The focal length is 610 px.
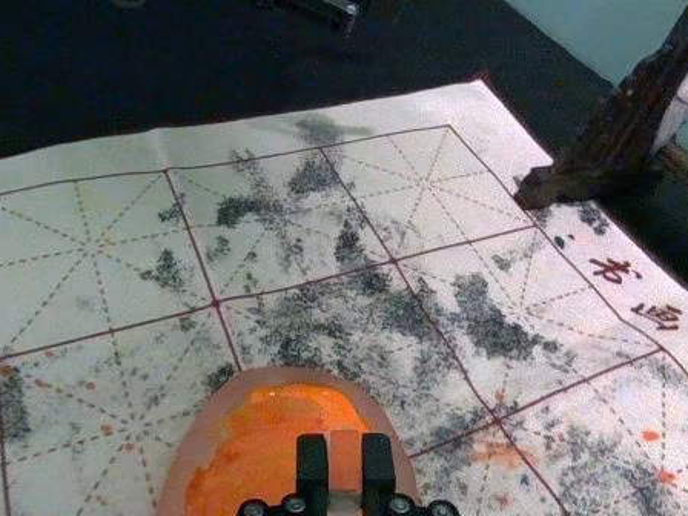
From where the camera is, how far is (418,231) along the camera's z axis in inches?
13.62

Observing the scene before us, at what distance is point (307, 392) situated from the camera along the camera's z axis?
0.238 metres

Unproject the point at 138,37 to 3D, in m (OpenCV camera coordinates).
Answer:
(-0.149, -0.160, 0.431)

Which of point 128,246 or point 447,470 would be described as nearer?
point 447,470

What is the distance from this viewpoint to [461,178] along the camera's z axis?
38.3 centimetres

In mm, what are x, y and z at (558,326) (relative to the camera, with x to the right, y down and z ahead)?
(109, 35, 314)

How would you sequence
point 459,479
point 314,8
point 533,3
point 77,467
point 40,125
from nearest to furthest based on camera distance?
1. point 77,467
2. point 459,479
3. point 314,8
4. point 40,125
5. point 533,3

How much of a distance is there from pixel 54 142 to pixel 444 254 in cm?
23.4

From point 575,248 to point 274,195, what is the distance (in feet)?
0.580

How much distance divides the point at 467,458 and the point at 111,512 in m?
0.144

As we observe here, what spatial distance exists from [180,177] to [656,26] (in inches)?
14.10

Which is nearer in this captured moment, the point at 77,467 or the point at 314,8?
the point at 77,467

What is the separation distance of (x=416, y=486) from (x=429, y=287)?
0.107 metres

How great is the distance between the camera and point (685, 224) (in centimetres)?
38.3

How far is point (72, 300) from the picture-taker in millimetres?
277

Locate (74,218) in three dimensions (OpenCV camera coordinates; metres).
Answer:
(-0.141, -0.021, 0.309)

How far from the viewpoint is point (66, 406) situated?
0.797 ft

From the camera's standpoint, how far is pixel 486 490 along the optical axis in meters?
0.248

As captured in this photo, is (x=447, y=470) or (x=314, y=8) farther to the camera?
(x=314, y=8)

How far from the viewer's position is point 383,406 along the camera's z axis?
269 mm

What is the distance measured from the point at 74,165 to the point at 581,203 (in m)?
0.306

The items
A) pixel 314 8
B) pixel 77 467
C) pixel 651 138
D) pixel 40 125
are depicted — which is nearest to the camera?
pixel 77 467

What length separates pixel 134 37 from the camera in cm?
43.0
